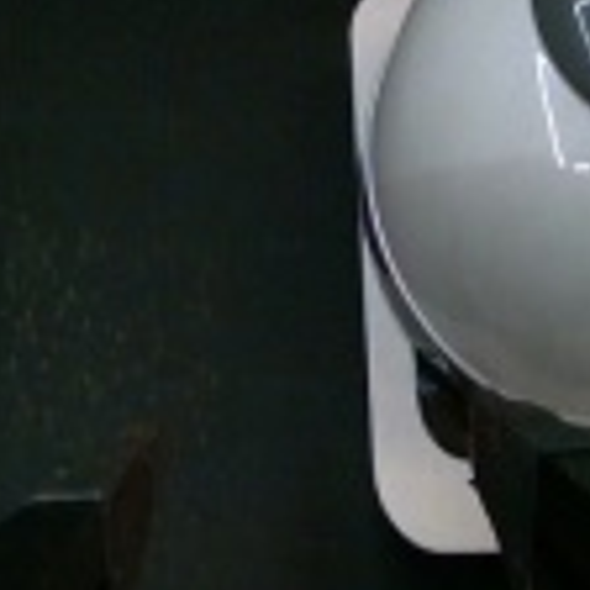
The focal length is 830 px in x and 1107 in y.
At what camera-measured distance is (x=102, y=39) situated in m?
0.310

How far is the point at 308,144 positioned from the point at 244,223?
0.034 meters

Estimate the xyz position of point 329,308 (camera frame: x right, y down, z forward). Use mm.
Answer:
(11, 3, 276)

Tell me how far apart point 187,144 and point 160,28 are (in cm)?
4.1

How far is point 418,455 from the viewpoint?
0.776ft

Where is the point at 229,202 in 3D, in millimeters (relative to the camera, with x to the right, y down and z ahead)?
(-23, -24, 288)

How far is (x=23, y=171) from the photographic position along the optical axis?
28.8cm

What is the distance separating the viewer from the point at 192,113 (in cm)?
30.0

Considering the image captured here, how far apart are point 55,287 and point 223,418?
6.6cm

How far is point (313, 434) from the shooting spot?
0.261 m

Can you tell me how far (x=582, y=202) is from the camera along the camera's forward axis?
7.73 inches

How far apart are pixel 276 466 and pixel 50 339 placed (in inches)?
3.13

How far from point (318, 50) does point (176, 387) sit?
11.5 cm

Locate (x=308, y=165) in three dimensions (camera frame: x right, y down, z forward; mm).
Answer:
(5, -34, 296)

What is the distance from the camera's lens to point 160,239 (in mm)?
281

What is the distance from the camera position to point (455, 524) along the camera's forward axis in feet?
0.753

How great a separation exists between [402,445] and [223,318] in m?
0.070

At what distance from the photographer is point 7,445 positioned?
0.255 m
